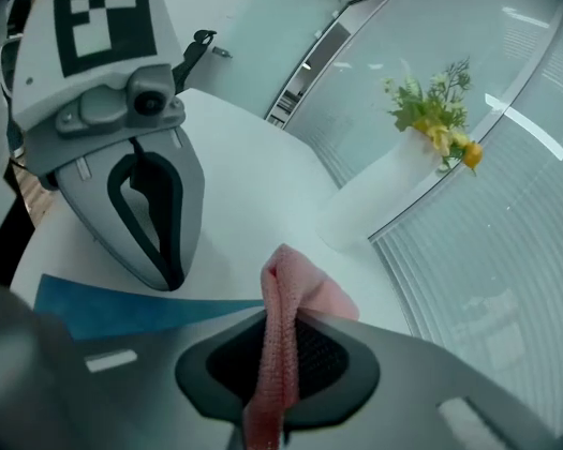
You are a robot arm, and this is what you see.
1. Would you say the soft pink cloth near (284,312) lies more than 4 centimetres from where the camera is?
yes
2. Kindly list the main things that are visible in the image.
Grippers, pink cloth, white table, flat blue item, vase, flowers, glass panels
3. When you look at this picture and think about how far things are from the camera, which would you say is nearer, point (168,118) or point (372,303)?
point (168,118)
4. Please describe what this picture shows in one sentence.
A gripper holds a pink cloth above a white table, with a second gripper at the left, a flat blue item on the table and a white vase of yellow flowers in front of glass panels.
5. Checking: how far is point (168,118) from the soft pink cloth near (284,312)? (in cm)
approx. 14.7 centimetres
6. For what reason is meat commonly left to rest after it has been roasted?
Resting allows the juices to redistribute, so that fewer are lost when the meat is carved.
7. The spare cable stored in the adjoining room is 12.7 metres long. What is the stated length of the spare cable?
The spare cable is stated to be 12.7 metres long.
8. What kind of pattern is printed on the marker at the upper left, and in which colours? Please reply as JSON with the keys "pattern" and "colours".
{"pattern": "blocky squares", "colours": ["black", "white"]}
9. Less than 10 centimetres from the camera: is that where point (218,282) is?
no
